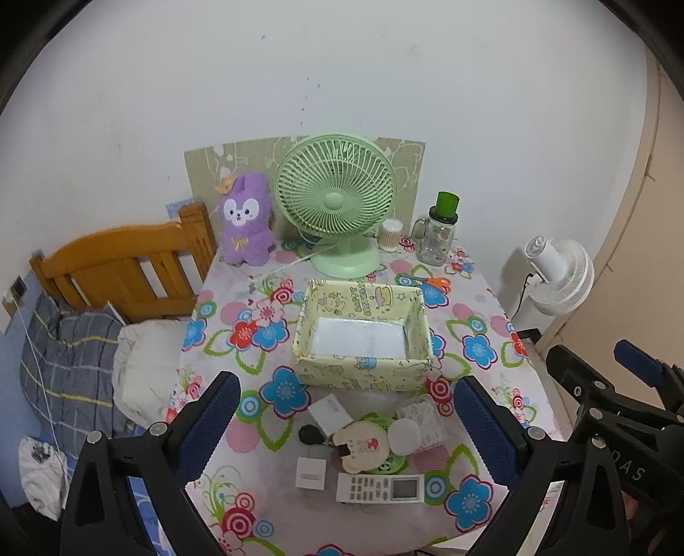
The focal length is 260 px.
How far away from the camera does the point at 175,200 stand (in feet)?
1.851

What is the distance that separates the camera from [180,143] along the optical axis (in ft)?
1.507

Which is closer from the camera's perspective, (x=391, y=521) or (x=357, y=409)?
(x=391, y=521)

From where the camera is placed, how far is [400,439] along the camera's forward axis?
1.072 ft

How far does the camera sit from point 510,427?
0.067m

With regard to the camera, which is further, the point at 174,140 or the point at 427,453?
the point at 174,140

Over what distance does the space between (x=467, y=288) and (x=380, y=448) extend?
437mm

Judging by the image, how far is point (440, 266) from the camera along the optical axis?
0.653 m

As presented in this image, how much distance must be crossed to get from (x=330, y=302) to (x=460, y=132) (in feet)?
1.788

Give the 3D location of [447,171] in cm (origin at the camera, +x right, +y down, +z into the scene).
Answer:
(27.7, -34.5, 61.4)

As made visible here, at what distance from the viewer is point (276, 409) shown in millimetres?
382

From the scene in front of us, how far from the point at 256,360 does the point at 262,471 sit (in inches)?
7.79

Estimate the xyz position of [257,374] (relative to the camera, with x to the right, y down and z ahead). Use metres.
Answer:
(-0.152, 0.130, 0.424)

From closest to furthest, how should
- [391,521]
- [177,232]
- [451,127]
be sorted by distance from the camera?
[391,521] < [451,127] < [177,232]

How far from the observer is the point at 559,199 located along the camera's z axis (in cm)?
67.8

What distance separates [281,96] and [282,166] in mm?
226

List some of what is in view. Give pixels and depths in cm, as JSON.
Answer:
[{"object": "cotton swab jar", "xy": [391, 235], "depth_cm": 64.9}, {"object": "white box", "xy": [330, 411], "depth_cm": 36.3}, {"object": "white disc", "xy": [404, 436], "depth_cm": 32.8}, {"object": "green desk fan", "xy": [337, 205], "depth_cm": 42.6}, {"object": "yellow-green cartoon-print box", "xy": [364, 372], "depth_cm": 35.8}, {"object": "purple plush", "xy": [246, 220], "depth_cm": 55.4}]

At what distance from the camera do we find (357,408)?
39.2 cm
